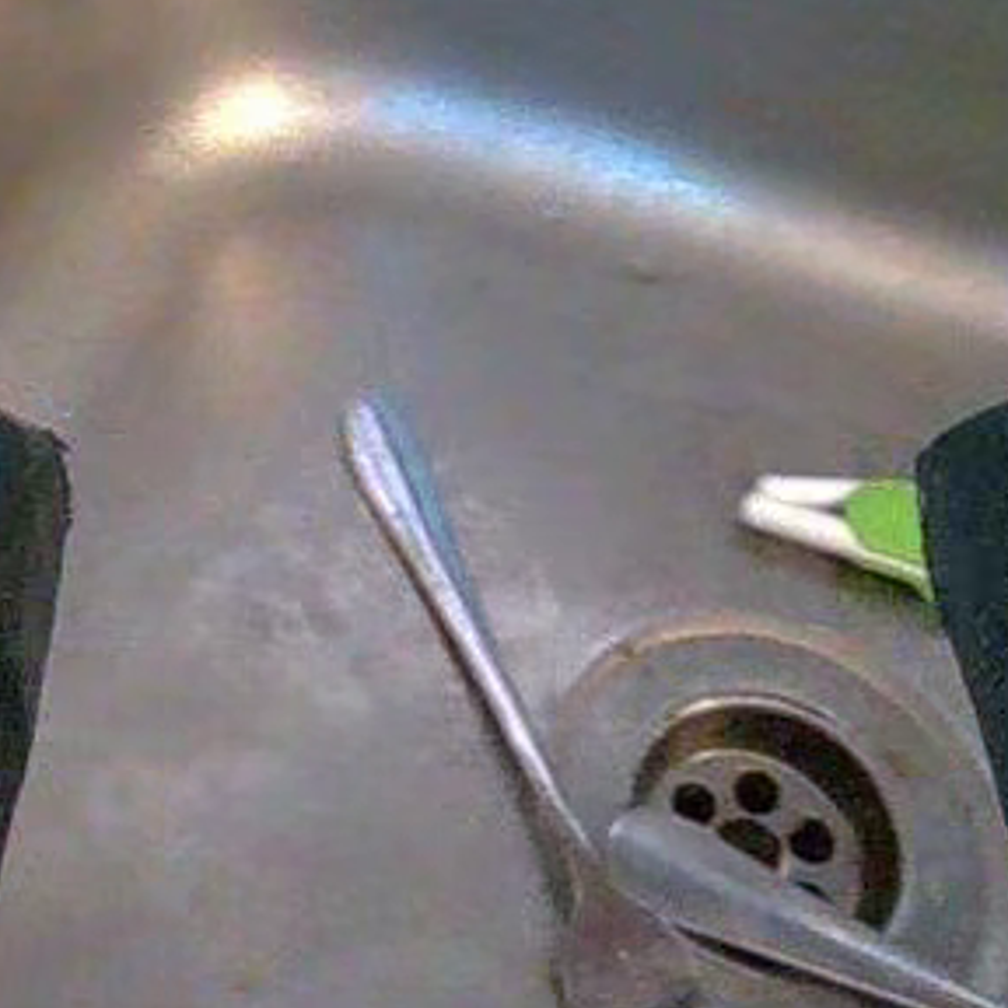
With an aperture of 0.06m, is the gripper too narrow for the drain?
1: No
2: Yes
1
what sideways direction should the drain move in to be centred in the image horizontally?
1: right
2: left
2
